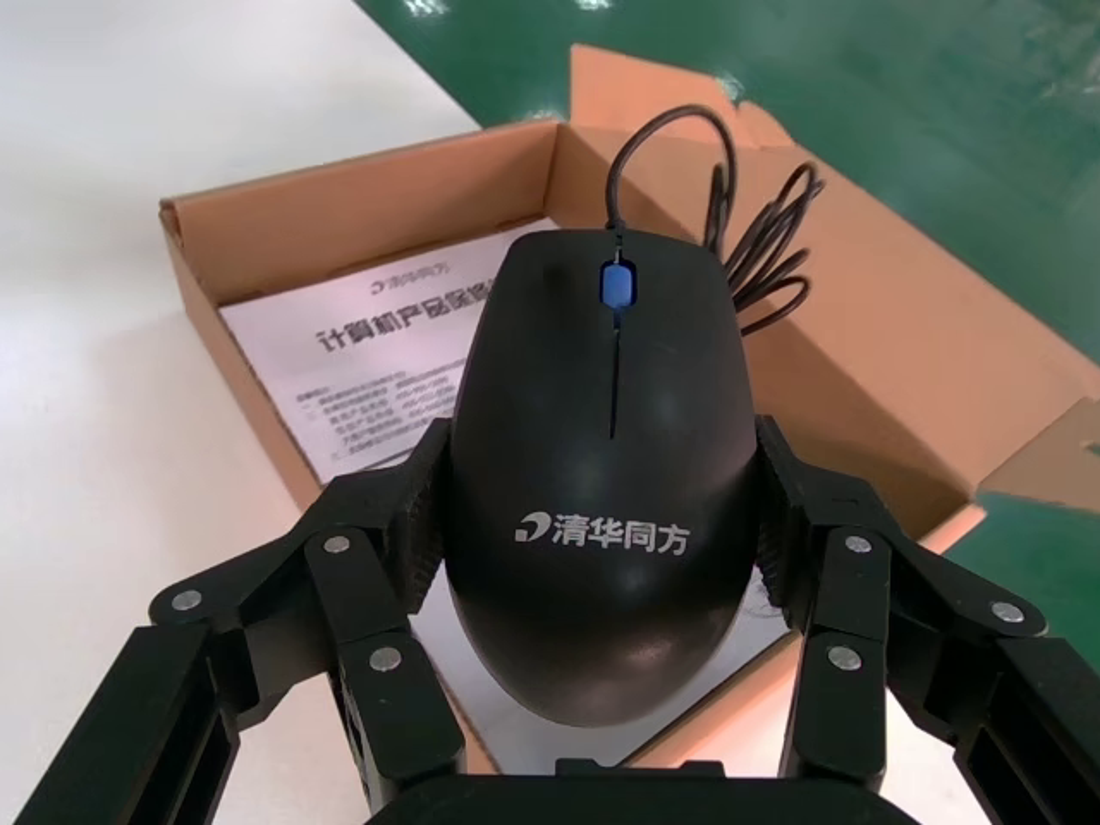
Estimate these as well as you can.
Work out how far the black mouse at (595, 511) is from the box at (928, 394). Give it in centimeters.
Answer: Approximately 20.1 centimeters.
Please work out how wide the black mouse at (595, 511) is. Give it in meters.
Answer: Approximately 0.054 meters.
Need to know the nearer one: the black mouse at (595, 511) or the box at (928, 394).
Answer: Closer: the black mouse
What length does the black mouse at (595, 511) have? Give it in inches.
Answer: Roughly 3.6 inches at its longest.
